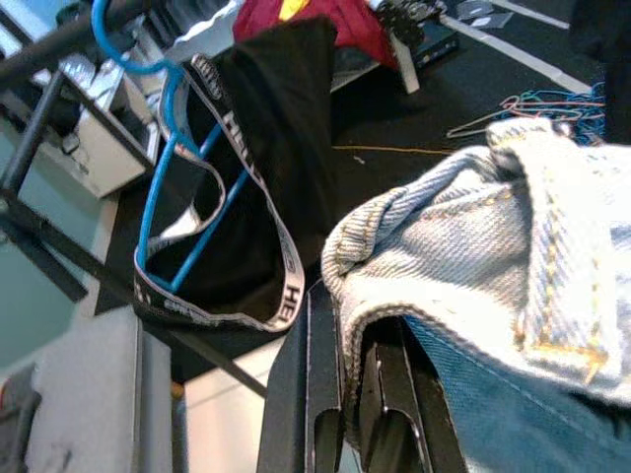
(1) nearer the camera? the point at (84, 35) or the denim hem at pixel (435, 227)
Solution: The denim hem at pixel (435, 227).
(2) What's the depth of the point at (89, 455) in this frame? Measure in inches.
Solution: 30.3 in.
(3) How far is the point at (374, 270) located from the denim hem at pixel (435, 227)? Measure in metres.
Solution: 0.015 m.
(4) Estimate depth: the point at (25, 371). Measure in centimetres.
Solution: 98.6 cm.
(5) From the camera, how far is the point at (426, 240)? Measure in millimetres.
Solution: 82 mm.
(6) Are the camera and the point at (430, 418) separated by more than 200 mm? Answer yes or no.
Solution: No.
